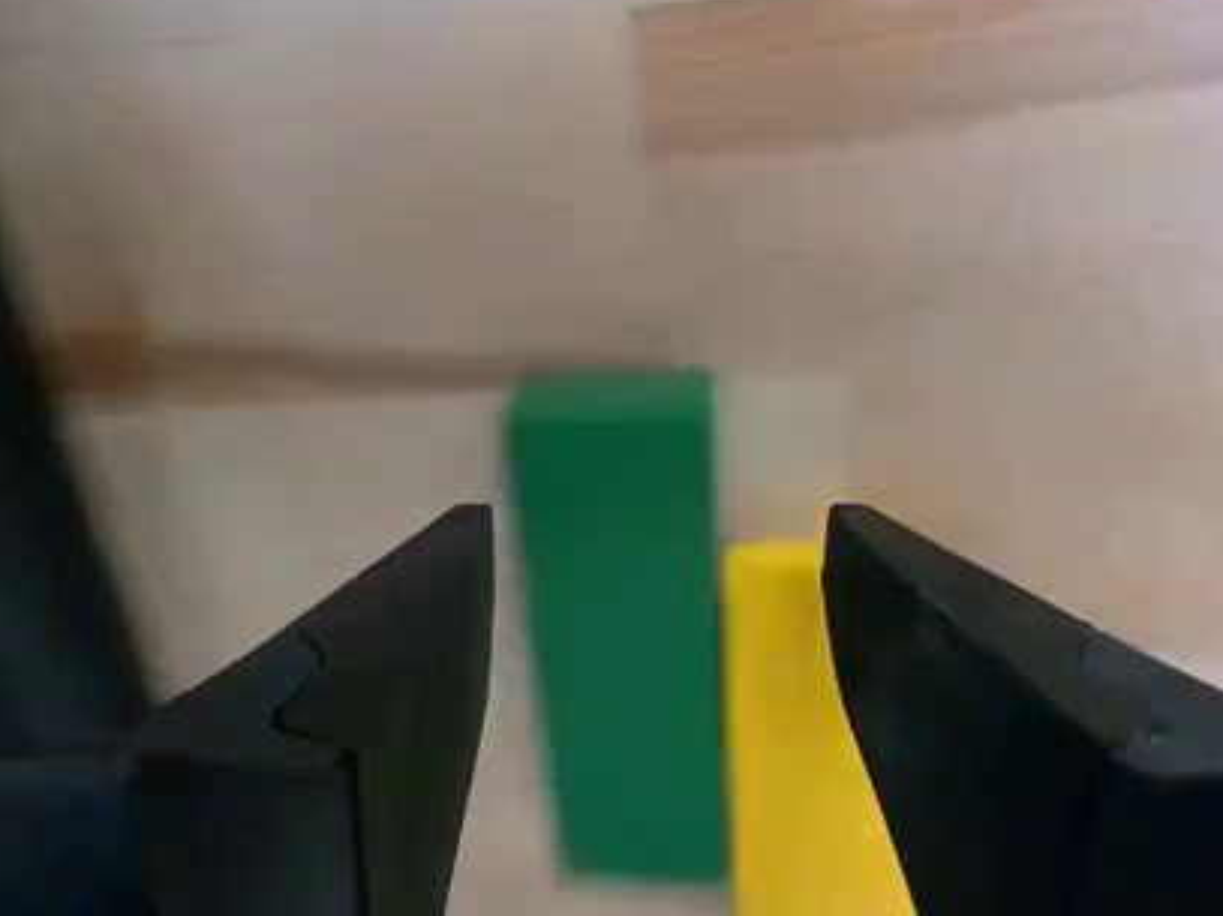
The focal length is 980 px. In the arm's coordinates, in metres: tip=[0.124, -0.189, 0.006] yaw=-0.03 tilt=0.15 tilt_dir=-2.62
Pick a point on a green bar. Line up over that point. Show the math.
Green bar: at (620, 620)
Where the gripper would land: (676, 474)
Gap right in the picture ≈ -0.007 m
Gap up in the picture ≈ -0.024 m
Picture right, in the arm's axes = (cos(yaw), sin(yaw)) = (cos(-0.03), sin(-0.03)) = (1.000, -0.030)
Picture up, in the arm's axes = (-sin(yaw), cos(yaw)) = (0.030, 1.000)
Move = gap right × picture right + gap up × picture up = -0.007 × (1.000, -0.030) + (-0.024) × (0.030, 1.000) = (-0.008, -0.024) m
Goal = tip + move = (0.124, -0.189) + (-0.008, -0.024) = (0.116, -0.213) m
Length of the move = √((-0.008)² + (-0.024)²) = 0.025 m
Lined up before the move (within 0.02 m)? 0.025 ≥ 0.02, so no
